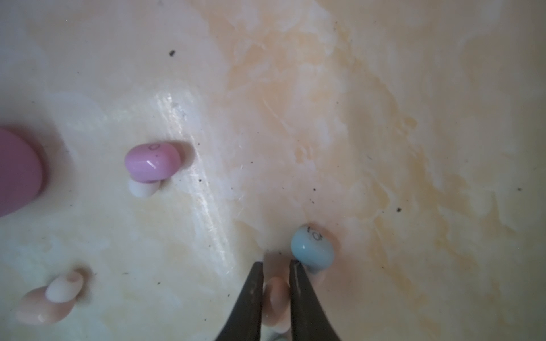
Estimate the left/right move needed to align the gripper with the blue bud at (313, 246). 18 mm right
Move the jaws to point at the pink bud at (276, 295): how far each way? 0 mm right, 4 mm down
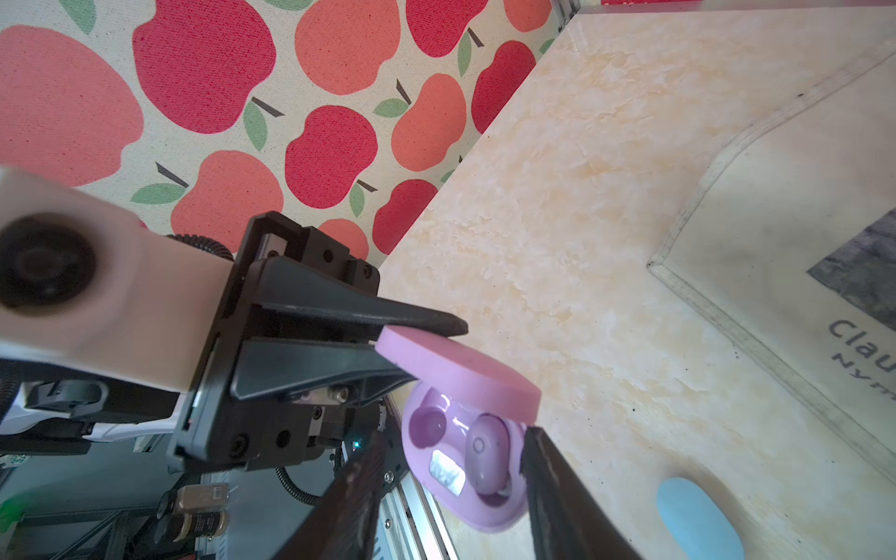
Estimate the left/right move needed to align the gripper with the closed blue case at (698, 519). 190 mm right
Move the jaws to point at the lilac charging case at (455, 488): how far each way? 1 mm right, 18 mm down
